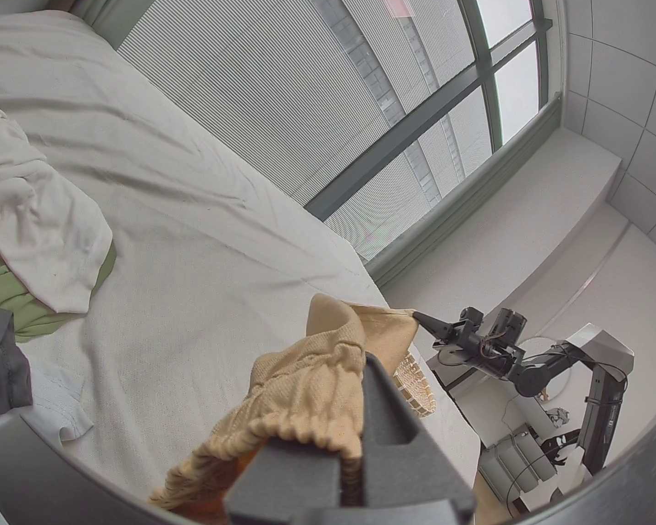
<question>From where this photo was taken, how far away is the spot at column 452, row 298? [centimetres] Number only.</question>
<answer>185.6</answer>
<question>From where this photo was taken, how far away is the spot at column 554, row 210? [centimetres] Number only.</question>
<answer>151.4</answer>
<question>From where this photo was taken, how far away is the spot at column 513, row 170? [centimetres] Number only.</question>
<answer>174.7</answer>
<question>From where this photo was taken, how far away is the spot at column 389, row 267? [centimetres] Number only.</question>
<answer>195.2</answer>
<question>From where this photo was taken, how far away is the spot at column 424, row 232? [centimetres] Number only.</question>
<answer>183.0</answer>
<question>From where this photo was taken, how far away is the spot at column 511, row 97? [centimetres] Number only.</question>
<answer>137.5</answer>
